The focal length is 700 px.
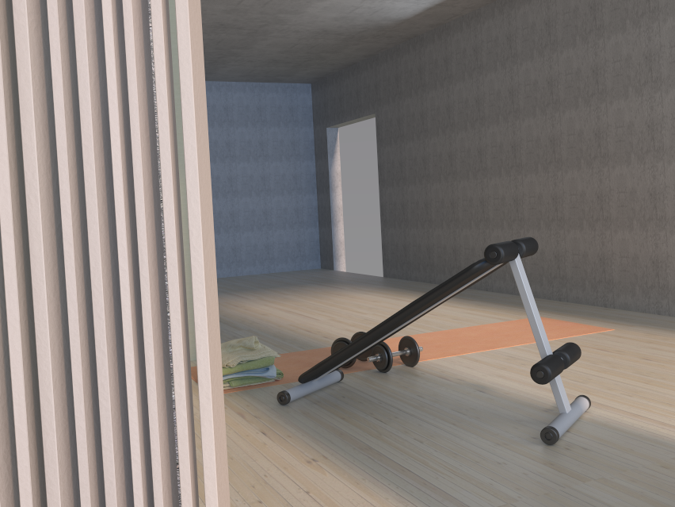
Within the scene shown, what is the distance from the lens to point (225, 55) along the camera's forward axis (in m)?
8.17

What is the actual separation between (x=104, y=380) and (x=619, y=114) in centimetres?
537

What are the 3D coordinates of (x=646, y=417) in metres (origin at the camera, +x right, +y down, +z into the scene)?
(1.26, 0.67, 2.92)

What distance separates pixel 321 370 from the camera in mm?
3283

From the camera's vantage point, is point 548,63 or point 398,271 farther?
point 398,271

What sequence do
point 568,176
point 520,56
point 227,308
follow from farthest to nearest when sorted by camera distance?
point 227,308 → point 520,56 → point 568,176

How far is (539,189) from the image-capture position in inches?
247

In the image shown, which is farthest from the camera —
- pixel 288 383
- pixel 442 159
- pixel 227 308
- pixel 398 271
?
pixel 398 271

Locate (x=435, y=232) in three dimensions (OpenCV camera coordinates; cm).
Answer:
(108, -23, 779)

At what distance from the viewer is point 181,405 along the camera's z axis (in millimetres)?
836

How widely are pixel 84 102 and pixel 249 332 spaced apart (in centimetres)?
468

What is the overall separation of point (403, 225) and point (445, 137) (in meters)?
1.32

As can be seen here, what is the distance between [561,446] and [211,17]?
5281 millimetres

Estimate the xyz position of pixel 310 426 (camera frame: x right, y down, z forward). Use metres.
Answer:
(-0.12, 0.73, 3.00)

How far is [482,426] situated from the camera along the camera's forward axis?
2901 millimetres

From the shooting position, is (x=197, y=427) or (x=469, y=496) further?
(x=197, y=427)

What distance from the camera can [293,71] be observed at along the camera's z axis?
9426mm

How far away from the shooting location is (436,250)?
7794 millimetres

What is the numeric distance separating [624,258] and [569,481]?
11.7ft

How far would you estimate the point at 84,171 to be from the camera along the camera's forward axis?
0.78 meters

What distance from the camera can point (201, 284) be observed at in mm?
840

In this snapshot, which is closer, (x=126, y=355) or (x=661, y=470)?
(x=126, y=355)

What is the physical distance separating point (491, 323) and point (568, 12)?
8.75 ft
